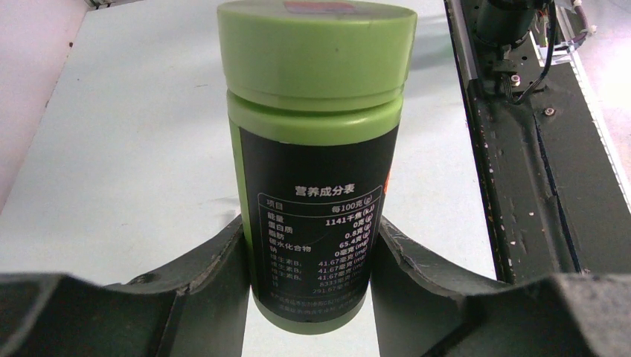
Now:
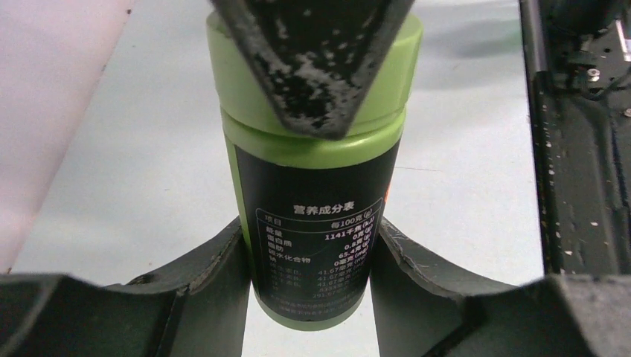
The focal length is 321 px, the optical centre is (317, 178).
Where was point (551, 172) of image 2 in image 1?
[490, 170]
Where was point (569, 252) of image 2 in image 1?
[513, 242]
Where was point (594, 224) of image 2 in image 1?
[531, 214]
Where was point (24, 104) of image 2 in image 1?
out of view
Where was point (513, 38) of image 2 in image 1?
[446, 50]
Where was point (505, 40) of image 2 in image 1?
[439, 53]
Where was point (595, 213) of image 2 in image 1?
[531, 204]
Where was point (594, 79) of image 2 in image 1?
[517, 84]
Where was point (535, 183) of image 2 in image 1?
[478, 182]
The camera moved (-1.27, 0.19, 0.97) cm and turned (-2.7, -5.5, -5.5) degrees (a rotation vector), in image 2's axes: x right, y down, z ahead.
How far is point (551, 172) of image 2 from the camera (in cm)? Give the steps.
Same point in image 1: (490, 170)
Lens distortion: small
Corrected for the turn = (490, 170) rotated by (2.7, 5.5, 5.5) degrees = (533, 173)
Parallax in x = 533 - 551 = -18 px
Pixels from centre = 533 - 317 = 216 px
Depth = (focal length * move right - pixels from centre * move ahead) / parallax = (321 * (-1.27) - 216 * 0.97) / (-18) = (-407.67 - 209.52) / (-18) = -617.19 / (-18) = 34.3 cm
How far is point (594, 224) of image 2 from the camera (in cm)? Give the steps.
Same point in image 1: (531, 214)
Lens distortion: small
Corrected for the turn = (531, 214) rotated by (2.7, 5.5, 5.5) degrees = (573, 224)
Parallax in x = 573 - 594 = -21 px
Pixels from centre = 573 - 317 = 256 px
Depth = (focal length * move right - pixels from centre * move ahead) / parallax = (321 * (-1.27) - 256 * 0.97) / (-21) = (-407.67 - 248.32) / (-21) = -655.99 / (-21) = 31.2 cm
